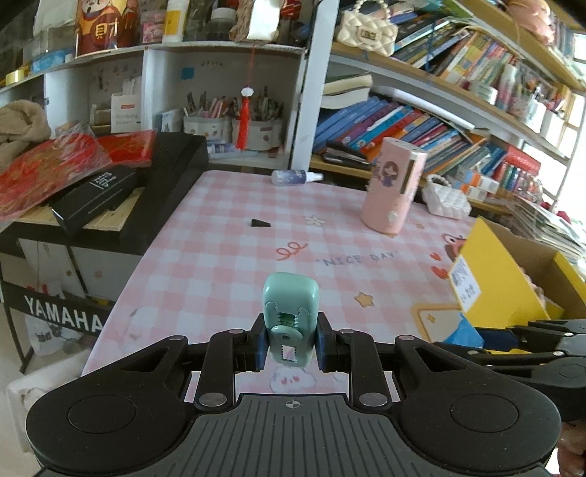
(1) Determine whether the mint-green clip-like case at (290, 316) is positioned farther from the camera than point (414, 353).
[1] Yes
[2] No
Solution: 1
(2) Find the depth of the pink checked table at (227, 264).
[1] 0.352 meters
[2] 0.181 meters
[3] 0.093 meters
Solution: 1
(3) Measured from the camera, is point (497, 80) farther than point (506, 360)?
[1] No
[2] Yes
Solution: 2
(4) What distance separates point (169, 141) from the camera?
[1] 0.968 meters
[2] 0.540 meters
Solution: 2
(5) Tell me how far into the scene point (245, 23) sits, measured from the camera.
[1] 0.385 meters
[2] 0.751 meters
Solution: 1
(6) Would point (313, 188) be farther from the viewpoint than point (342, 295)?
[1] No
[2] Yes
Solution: 2
